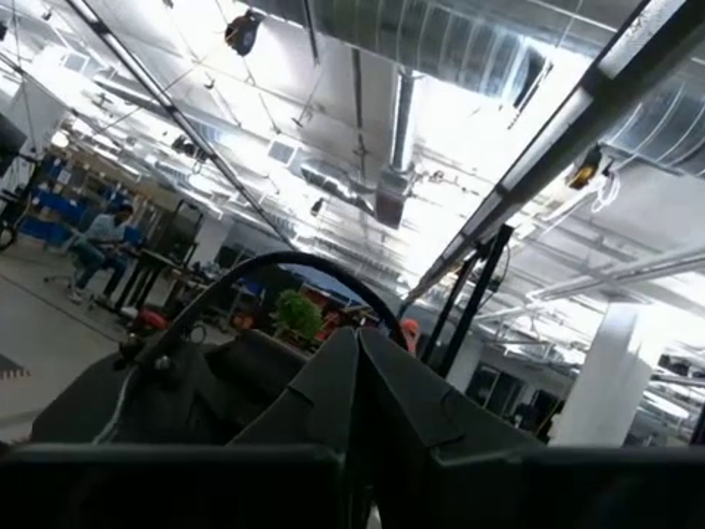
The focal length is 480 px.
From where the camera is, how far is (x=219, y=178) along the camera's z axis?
578.3 cm

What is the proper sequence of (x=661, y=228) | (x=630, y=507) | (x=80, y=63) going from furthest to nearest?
(x=80, y=63), (x=661, y=228), (x=630, y=507)

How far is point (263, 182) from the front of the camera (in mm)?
5776

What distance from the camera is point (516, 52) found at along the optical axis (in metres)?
2.36

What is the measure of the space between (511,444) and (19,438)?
3165mm

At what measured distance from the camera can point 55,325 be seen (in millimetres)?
4504

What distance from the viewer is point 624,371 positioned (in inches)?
190.46

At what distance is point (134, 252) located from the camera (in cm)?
565.1

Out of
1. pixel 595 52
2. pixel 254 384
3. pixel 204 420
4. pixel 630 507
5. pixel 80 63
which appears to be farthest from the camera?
pixel 80 63

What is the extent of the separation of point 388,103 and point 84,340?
3632 millimetres

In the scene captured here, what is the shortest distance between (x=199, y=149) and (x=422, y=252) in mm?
2944

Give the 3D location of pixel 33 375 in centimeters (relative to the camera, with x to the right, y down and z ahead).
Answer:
(-231.3, 80.3, 324.5)

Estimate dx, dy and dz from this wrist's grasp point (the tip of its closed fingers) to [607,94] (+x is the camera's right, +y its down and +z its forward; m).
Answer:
(0.874, -0.606, 1.595)

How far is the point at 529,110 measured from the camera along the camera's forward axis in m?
2.69

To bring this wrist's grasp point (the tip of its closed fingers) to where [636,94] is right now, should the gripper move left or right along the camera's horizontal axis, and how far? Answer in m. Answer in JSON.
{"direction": "right", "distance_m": 0.937}

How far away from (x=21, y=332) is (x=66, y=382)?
94.2 cm

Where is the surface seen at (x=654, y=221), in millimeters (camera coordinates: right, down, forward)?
(2298, -331, 3793)

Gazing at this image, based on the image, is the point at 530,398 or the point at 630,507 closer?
the point at 630,507

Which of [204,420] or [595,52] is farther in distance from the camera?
[595,52]

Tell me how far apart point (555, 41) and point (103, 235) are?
17.084 ft

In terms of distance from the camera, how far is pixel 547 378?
5.85 metres

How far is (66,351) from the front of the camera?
3979mm

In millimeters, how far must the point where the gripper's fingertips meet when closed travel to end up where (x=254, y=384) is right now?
190

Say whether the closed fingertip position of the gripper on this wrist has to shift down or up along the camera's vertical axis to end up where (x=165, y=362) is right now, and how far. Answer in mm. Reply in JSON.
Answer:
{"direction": "down", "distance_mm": 26}

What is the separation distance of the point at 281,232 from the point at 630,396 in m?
4.18

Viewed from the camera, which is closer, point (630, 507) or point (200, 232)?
point (630, 507)

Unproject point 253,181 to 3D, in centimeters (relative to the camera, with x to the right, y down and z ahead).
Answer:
(-123.6, -102.6, 581.9)
